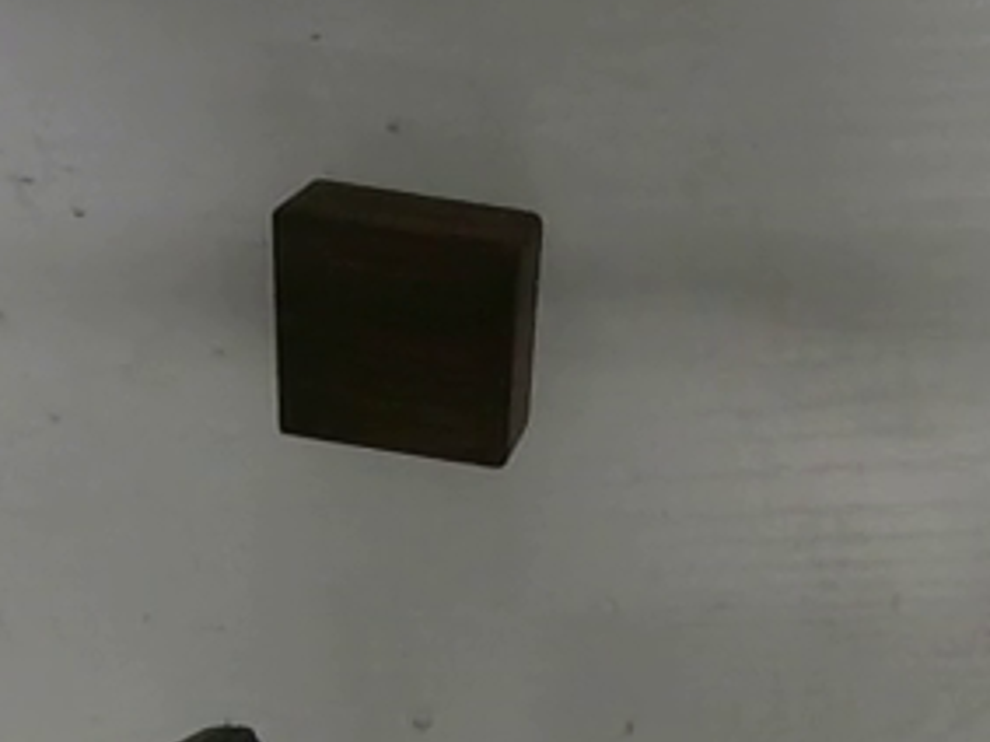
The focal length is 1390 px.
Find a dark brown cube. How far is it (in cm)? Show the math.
Pixel: (404, 295)
Edges: (279, 304), (531, 343)
Size in pixels = sqrt((531 - 279)^2 + (343 - 304)^2) = 255 px
Real size: about 3.0 cm
Depth = focal length * real size / size in pixels = 1390 * 3.0 / 255 = 16.4 cm
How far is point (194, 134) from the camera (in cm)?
17.1
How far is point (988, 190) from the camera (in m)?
0.164
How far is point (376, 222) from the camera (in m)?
0.161
